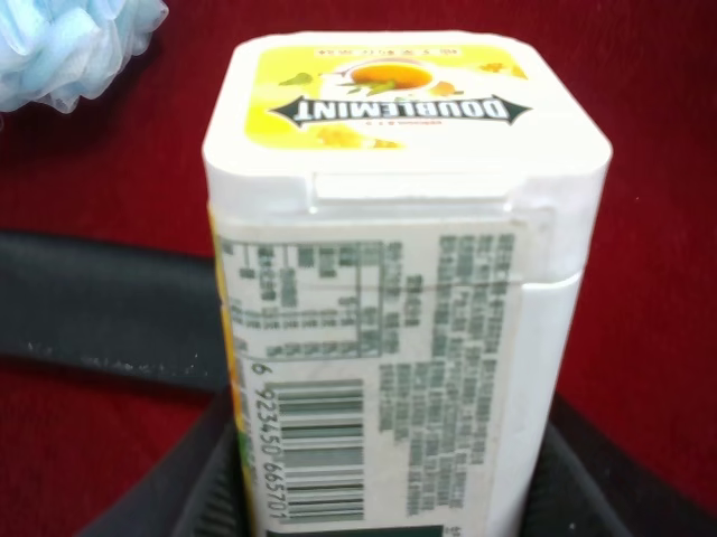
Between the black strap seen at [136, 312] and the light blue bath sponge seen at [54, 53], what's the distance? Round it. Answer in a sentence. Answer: The vector from the black strap seen at [136, 312] to the light blue bath sponge seen at [54, 53] has a length of 14cm.
